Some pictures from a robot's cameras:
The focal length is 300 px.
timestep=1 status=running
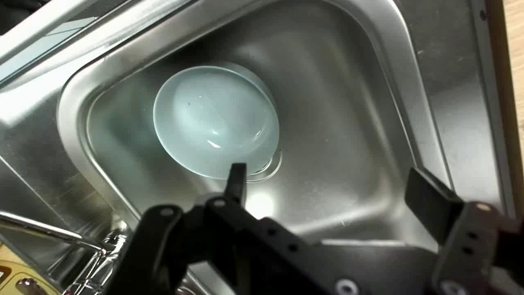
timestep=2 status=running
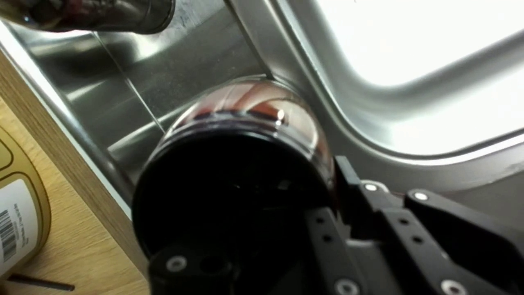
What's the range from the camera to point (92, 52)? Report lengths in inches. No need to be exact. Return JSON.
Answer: {"estimate_in": 8}
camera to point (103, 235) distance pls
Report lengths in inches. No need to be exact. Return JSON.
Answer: {"estimate_in": 10}
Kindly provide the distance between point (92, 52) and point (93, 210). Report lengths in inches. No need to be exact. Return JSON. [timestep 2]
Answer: {"estimate_in": 5}
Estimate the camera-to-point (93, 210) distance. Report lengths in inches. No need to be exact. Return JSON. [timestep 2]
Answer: {"estimate_in": 10}
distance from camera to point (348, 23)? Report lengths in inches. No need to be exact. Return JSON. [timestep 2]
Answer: {"estimate_in": 12}
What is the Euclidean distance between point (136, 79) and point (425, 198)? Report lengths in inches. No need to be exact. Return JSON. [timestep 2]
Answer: {"estimate_in": 8}
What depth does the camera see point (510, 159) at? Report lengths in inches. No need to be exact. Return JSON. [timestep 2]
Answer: {"estimate_in": 8}
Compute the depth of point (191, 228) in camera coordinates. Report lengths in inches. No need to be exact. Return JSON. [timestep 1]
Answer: {"estimate_in": 4}
